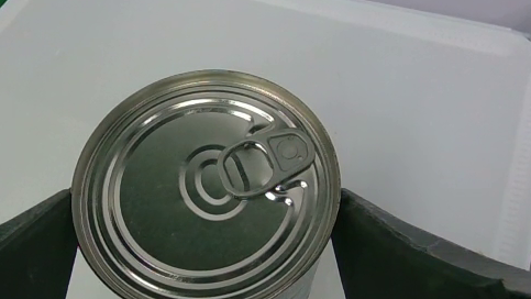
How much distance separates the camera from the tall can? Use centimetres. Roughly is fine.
13
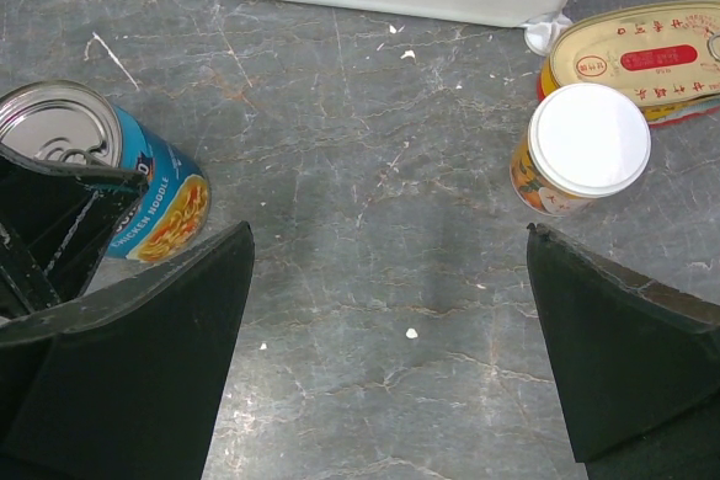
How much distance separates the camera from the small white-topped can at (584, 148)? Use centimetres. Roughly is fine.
26
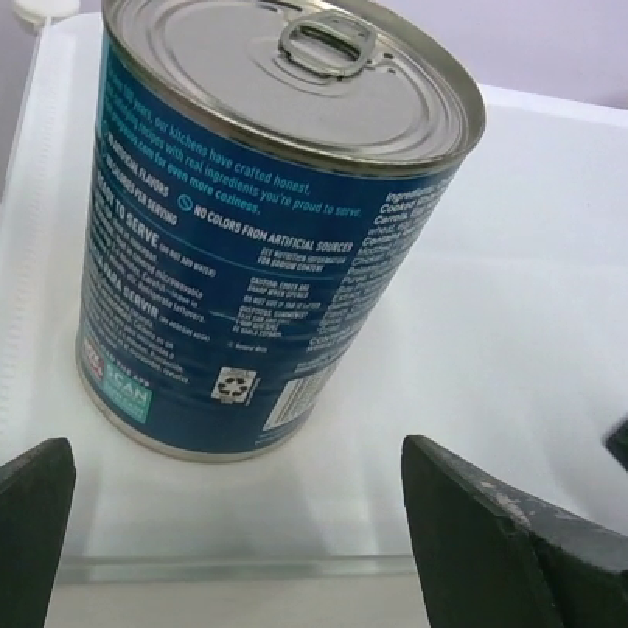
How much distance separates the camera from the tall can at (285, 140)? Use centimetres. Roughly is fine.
11
